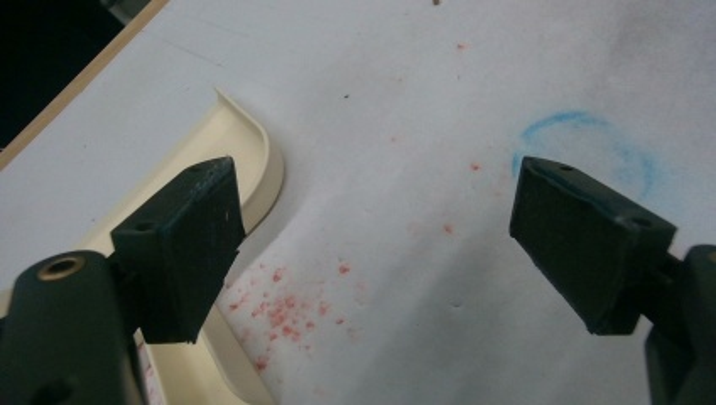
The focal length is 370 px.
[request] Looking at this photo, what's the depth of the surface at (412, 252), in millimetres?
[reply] Looks like 145 millimetres.
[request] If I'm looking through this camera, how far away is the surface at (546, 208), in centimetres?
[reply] About 8.9 centimetres.
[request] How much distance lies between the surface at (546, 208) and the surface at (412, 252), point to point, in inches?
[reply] 2.5 inches or so.
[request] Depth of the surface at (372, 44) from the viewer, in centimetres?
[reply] The depth is 21.1 centimetres.
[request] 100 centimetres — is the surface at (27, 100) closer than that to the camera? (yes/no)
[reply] No.
